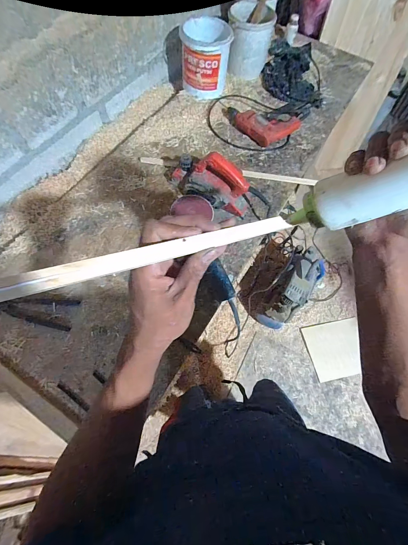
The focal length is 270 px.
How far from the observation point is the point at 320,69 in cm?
117.6

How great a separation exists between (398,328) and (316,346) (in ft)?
4.212

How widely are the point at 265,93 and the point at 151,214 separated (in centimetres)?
75.0

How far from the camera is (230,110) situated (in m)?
1.024

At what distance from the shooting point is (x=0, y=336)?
660mm

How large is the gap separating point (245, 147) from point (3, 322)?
926 millimetres

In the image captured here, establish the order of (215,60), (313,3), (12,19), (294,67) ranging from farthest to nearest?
(313,3), (294,67), (215,60), (12,19)

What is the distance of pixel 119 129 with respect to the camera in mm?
1011

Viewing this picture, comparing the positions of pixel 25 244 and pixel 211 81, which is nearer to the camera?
pixel 25 244

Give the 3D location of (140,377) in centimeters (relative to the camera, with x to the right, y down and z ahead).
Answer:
(-6.9, 11.4, 29.1)

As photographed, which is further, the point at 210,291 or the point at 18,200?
the point at 18,200

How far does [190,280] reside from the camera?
0.877 feet

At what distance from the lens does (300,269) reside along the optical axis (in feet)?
4.012

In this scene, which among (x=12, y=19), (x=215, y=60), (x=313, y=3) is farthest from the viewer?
(x=313, y=3)

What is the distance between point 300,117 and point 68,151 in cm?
86.9

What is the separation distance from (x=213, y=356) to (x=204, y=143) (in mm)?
1020

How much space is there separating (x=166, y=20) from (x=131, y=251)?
117.9 cm

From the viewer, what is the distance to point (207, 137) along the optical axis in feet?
3.224

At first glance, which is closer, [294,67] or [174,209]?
[174,209]

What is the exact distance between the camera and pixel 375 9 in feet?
4.496

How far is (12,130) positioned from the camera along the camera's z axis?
0.741m

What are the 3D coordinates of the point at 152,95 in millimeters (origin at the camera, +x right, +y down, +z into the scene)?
(-211, -717, 1089)

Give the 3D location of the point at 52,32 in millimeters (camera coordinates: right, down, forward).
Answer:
(-395, -623, 699)
